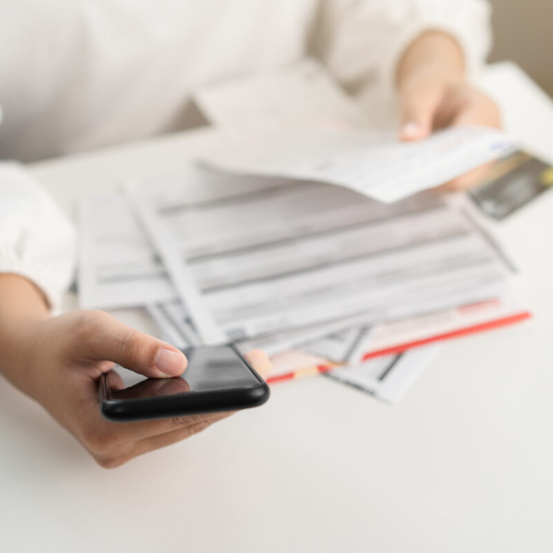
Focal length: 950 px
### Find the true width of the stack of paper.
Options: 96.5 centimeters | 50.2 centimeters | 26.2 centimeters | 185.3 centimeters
26.2 centimeters

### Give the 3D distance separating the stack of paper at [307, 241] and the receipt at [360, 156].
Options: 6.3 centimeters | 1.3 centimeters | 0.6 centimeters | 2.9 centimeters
6.3 centimeters

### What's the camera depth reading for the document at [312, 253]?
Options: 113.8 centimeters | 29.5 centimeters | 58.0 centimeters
58.0 centimeters

